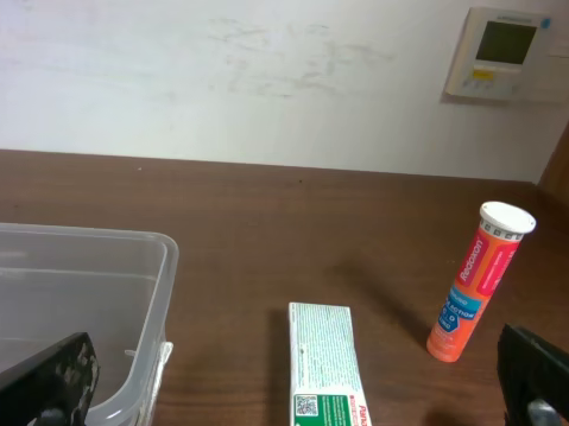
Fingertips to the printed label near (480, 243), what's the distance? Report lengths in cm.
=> 21.9 cm
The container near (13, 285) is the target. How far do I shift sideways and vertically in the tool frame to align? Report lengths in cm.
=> Left by 18.7 cm; down by 8.6 cm
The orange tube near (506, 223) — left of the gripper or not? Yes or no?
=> No
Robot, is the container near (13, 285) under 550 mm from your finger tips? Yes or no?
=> Yes
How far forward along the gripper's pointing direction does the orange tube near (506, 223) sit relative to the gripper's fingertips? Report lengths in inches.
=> 6.0 in
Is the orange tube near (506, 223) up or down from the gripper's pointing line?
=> Down
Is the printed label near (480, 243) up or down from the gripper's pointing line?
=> Down
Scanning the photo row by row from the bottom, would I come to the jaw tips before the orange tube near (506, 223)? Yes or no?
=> Yes
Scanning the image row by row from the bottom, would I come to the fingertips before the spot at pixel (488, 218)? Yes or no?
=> Yes
